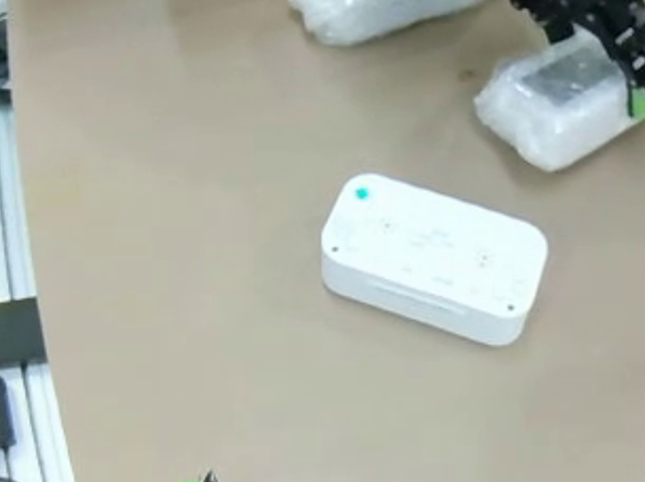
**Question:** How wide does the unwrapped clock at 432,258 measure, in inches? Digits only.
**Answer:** 3.1

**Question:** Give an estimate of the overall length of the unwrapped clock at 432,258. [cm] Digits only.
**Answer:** 13.3

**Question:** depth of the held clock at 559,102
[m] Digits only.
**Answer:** 0.511

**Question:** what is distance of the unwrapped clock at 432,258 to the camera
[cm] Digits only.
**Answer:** 46.1

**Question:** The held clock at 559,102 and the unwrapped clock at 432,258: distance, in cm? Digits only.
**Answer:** 15.1

